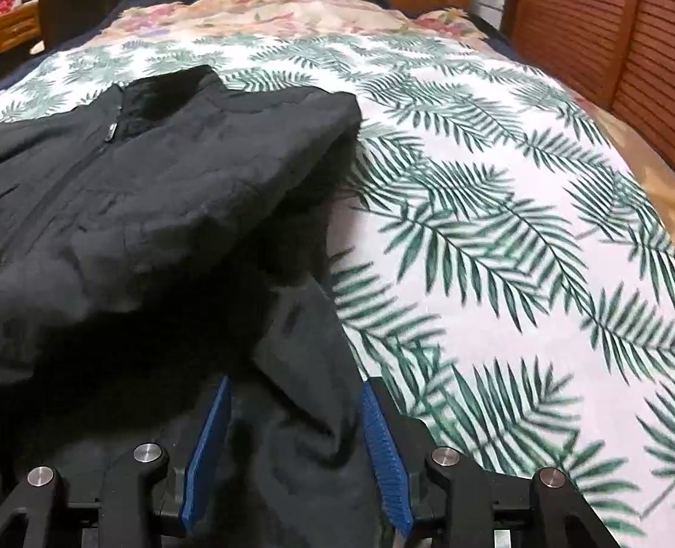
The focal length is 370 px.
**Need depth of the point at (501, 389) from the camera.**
The camera is 16.5 centimeters from the point at (501, 389).

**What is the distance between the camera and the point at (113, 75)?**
I'd estimate 49.0 centimeters.

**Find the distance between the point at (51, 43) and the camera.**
The depth is 78.4 centimeters.

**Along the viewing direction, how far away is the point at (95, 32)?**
The point at (95, 32) sits about 88.5 centimeters away.

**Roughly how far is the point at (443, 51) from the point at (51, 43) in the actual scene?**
About 121.7 centimeters, straight-line.

